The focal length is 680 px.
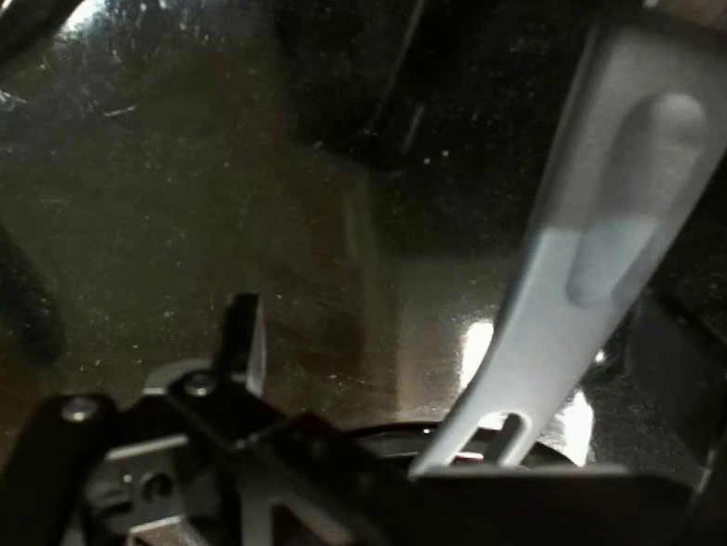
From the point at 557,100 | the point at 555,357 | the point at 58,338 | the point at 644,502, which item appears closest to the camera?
the point at 644,502

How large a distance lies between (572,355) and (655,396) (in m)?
0.024

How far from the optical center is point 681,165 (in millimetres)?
154

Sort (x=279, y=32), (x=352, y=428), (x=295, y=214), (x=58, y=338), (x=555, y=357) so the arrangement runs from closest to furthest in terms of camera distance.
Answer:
(x=555, y=357), (x=279, y=32), (x=295, y=214), (x=58, y=338), (x=352, y=428)

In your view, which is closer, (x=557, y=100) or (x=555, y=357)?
(x=555, y=357)

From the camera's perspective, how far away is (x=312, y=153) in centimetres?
25.0

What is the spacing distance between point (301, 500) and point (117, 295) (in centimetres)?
22.3

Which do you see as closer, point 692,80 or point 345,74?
point 692,80

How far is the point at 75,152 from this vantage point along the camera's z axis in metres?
0.244

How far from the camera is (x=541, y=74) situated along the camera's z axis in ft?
0.780

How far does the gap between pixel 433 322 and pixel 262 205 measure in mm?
95

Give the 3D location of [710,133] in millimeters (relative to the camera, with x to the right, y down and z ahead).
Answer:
(74, -30, 151)

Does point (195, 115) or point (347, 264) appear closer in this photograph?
point (195, 115)

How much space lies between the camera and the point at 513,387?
18.0 cm

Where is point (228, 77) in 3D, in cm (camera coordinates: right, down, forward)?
(-4.6, -6.7, 23.1)

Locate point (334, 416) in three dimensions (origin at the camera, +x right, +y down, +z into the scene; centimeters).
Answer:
(-1.5, 7.1, 34.0)

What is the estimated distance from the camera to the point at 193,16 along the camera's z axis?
218mm

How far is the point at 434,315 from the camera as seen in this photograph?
0.994ft

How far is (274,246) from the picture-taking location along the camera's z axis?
275mm

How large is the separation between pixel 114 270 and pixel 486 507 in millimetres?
222

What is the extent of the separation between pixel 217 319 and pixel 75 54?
0.406ft

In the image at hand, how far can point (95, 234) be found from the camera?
0.266m

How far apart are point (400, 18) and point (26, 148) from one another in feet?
0.463
